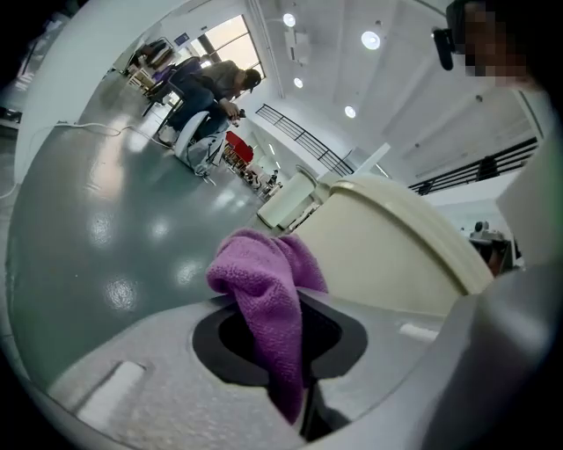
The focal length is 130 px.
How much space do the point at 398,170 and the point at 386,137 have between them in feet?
5.21

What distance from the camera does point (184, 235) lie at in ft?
1.40

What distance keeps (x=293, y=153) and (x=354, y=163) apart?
308.8cm

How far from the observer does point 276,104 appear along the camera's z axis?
19.521 feet

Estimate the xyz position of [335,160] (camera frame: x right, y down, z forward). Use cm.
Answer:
(263.0, -293.3, 560.5)

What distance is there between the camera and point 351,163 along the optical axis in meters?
5.84

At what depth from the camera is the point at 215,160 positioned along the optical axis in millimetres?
1009

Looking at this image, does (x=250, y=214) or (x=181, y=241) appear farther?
(x=250, y=214)

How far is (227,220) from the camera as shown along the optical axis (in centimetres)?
82.6

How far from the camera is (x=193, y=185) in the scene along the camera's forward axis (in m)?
0.77

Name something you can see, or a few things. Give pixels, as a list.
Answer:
- cloth (267, 290)

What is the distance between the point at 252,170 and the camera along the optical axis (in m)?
4.32

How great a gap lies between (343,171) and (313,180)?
522.1 cm

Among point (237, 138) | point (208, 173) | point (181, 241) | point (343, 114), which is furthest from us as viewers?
point (343, 114)

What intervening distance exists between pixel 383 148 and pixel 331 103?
221.10 inches

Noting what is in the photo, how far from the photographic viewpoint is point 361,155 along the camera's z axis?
5544mm

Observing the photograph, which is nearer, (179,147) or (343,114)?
(179,147)

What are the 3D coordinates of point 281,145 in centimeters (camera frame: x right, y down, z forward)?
(8.9, -399.1, 625.5)
